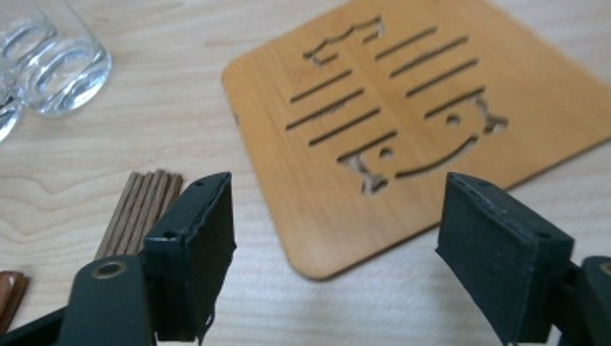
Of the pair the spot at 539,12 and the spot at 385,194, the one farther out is the spot at 539,12.
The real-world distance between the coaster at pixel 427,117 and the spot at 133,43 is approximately 21.8 cm.
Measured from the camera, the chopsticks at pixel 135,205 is 17.2 cm away.
